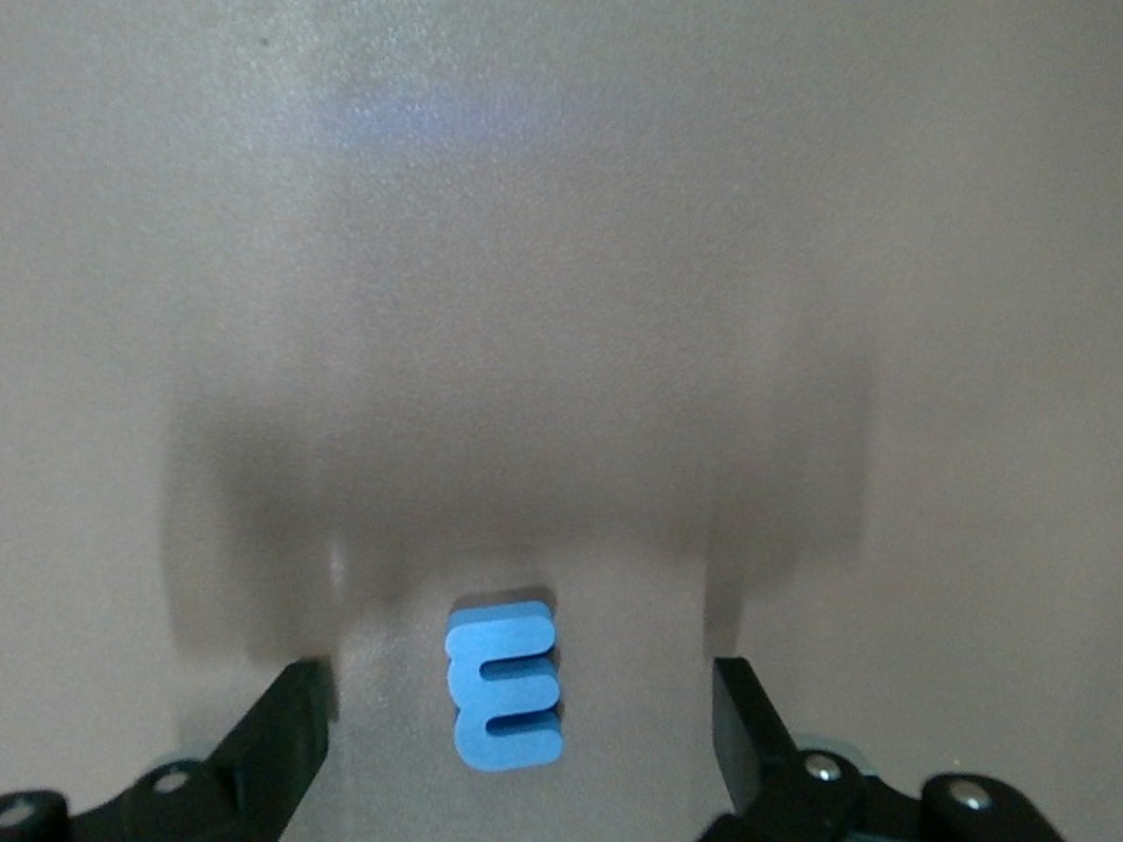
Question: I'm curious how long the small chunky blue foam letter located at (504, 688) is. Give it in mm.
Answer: 36 mm

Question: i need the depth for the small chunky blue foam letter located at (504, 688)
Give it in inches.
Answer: 5.7 in

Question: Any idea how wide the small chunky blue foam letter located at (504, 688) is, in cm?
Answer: 2.3 cm

